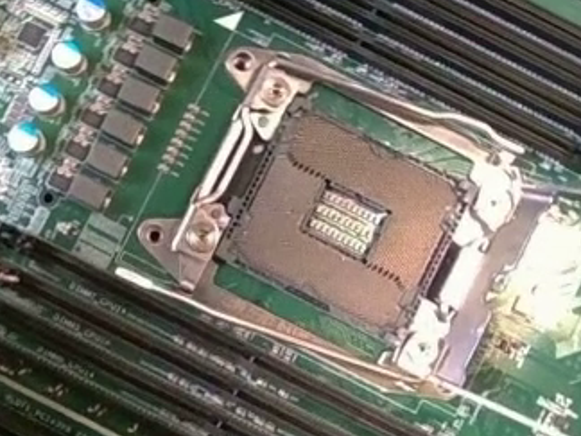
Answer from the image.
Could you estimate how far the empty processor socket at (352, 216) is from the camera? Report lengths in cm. The empty processor socket at (352, 216) sits about 21.0 cm away.
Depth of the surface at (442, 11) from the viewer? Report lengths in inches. Depth: 8.5 in.
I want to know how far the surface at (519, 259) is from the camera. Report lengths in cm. 20.2 cm or so.
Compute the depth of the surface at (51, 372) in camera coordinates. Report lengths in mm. Maybe 187 mm.
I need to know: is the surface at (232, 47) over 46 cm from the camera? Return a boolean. False
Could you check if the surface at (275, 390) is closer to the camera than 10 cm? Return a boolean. False
